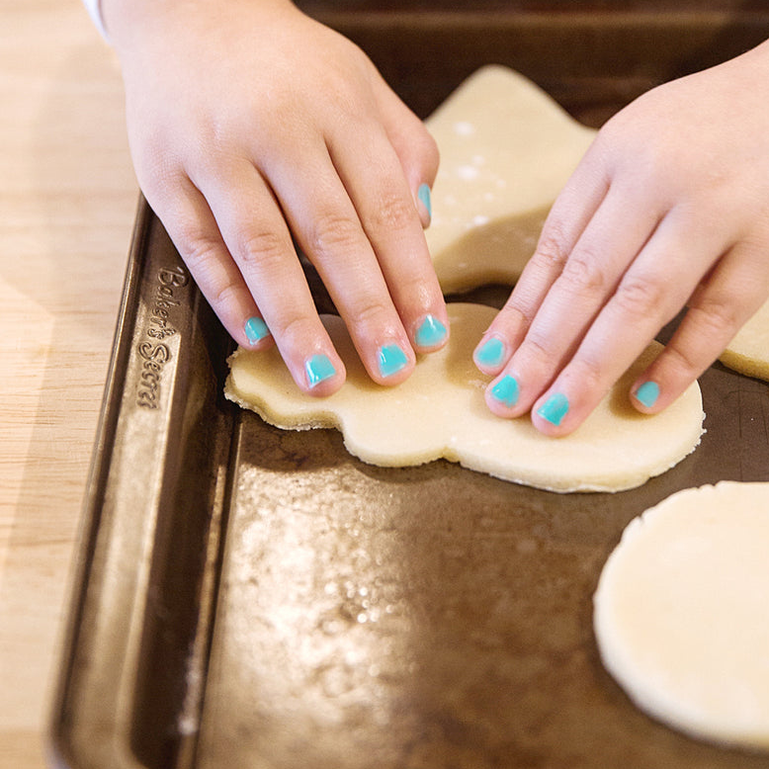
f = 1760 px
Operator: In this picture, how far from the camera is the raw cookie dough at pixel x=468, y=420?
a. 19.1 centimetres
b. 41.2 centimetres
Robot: b
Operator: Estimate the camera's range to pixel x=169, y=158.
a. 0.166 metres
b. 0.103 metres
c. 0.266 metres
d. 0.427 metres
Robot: d
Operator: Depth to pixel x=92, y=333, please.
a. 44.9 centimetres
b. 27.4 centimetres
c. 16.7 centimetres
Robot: a
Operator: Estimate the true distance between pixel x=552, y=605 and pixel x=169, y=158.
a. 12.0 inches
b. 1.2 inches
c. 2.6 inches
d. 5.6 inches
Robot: d
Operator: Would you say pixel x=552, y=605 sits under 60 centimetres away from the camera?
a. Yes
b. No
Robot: a
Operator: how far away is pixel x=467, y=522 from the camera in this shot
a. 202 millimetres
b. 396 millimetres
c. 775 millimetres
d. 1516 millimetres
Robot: b
